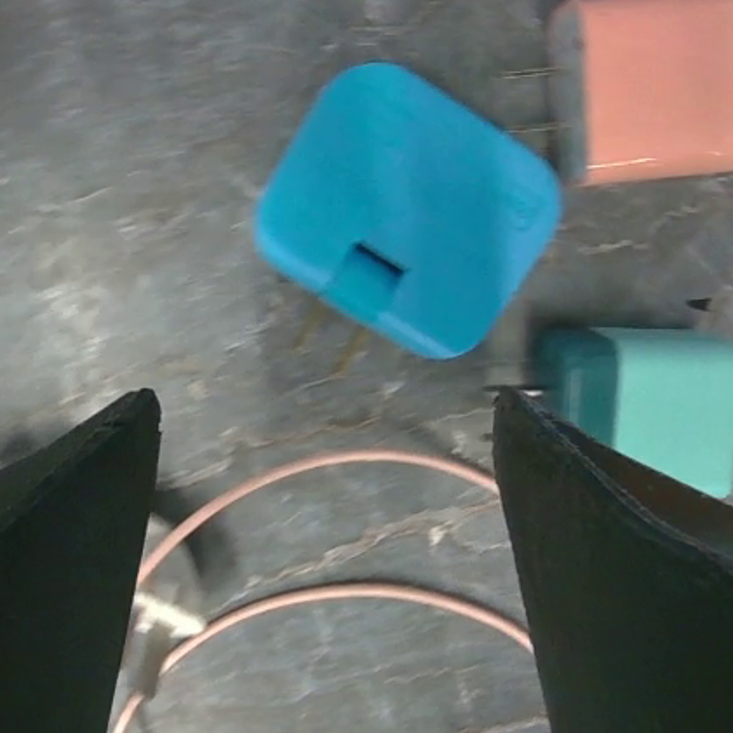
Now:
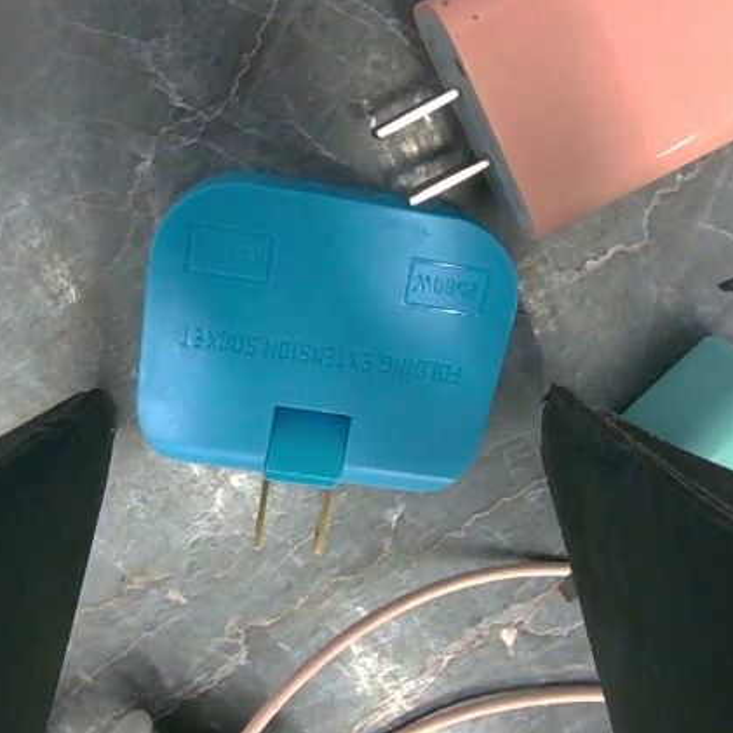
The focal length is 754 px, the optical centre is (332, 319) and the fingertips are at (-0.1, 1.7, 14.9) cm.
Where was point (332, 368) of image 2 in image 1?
[407, 228]
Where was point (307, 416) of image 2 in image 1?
[371, 260]
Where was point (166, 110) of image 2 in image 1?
[360, 16]
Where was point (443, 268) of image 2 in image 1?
[511, 186]
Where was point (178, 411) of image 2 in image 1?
[285, 218]
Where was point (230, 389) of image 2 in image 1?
[329, 215]
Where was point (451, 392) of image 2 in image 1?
[481, 281]
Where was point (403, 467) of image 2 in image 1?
[422, 327]
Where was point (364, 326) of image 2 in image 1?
[442, 205]
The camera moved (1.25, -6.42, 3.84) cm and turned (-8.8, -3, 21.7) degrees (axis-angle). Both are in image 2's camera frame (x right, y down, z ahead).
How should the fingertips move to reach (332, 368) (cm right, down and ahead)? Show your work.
In image 1: (407, 228)
Lens distortion: small
Without the rotation = (407, 228) rotated by (8.8, 3, -21.7) degrees = (387, 79)
Disparity in y = 79 − 368 = -289 px
Pixels from centre = 79 − 319 = -240 px
Depth = (focal length × move down − pixels from centre × move ahead) / disparity = (754 × (-6.42) − (-240) × 3.84) / (-289) = (-4840.68 − (-921.6)) / (-289) = -3919.08 / (-289) = 13.6 cm
Right of the camera = (x − centre x) × depth / focal length = (332 − 332) × 13.6 / 754 = 0.0 cm
Down from the camera = (y − centre y) × depth / focal length = (368 − 319) × 13.6 / 754 = 0.9 cm
From the fingertips = (right, down, depth) − fingertips = (0.0, 0.9, 13.6) − (-0.1, 1.7, 14.9) = (0.1, -0.8, -1.3) cm
Would the fingertips close on that exact spot? maybe
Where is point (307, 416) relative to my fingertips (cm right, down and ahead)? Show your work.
In image 1: (371, 260)
Lens distortion: small
Without the rotation = (371, 260) rotated by (8.8, 3, -21.7) degrees = (364, 125)
Disparity in y = 125 − 416 = -291 px
Pixels from centre = 125 − 319 = -194 px
Depth = (focal length × move down − pixels from centre × move ahead) / disparity = (754 × (-6.42) − (-194) × 3.84) / (-291) = (-4840.68 − (-744.96)) / (-291) = -4095.72 / (-291) = 14.1 cm
Right of the camera = (x − centre x) × depth / focal length = (307 − 332) × 14.1 / 754 = -0.5 cm
Down from the camera = (y − centre y) × depth / focal length = (416 − 319) × 14.1 / 754 = 1.8 cm
From the fingertips = (right, down, depth) − fingertips = (-0.5, 1.8, 14.1) − (-0.1, 1.7, 14.9) = (-0.4, 0.1, -0.8) cm
Would the fingertips close on that exact spot? yes
